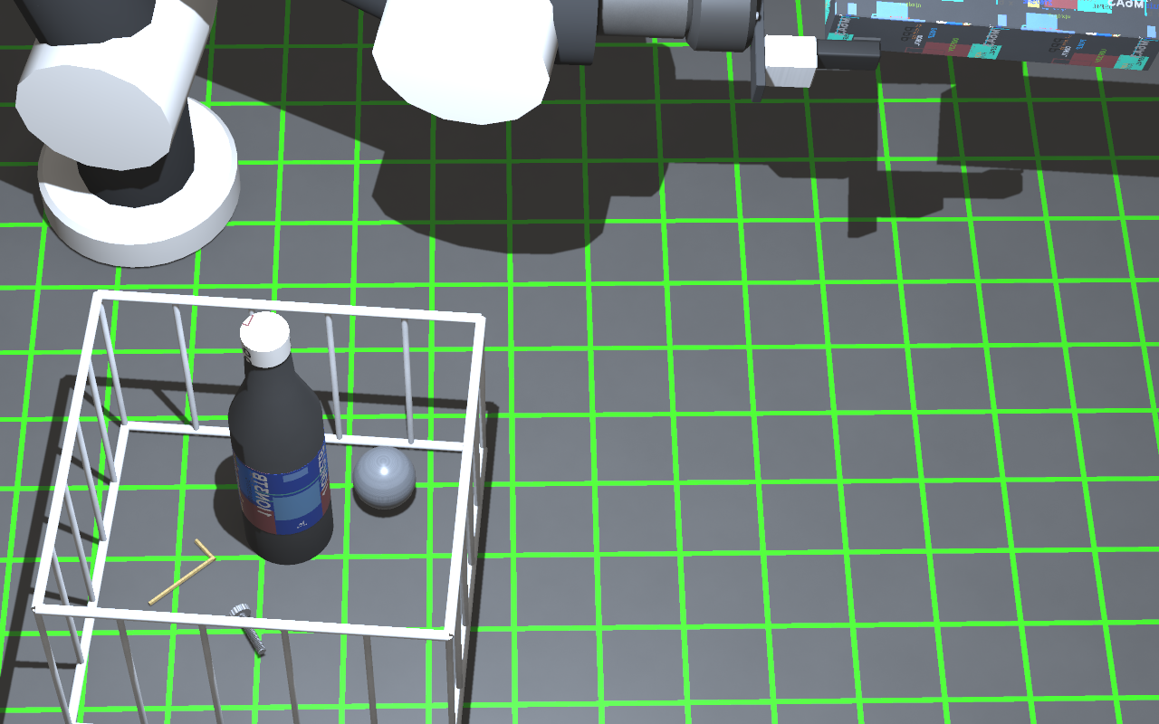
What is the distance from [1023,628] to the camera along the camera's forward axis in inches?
73.97

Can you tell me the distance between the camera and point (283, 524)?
6.073 ft

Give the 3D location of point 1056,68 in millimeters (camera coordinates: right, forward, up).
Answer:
(363, 2153, 224)

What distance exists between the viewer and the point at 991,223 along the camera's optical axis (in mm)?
2068

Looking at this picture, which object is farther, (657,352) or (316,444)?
(657,352)

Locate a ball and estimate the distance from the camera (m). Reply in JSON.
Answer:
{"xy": [384, 477], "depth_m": 1.888}

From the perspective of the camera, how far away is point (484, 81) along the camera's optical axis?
5.645 ft

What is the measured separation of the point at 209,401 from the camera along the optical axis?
1967mm

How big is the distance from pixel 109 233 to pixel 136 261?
0.03 m

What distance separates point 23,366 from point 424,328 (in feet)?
0.93

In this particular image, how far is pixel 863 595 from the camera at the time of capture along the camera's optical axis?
6.203ft

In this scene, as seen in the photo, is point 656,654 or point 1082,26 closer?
point 1082,26

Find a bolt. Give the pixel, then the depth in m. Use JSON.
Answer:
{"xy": [251, 633], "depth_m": 1.854}

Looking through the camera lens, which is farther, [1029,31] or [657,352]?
[657,352]

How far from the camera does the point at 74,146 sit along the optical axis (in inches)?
76.31

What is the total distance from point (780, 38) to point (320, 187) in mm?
468

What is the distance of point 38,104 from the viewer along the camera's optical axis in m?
1.91

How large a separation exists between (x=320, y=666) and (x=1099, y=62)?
63.5 cm

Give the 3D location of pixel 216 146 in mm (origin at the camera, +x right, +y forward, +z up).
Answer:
(-263, 2050, 157)
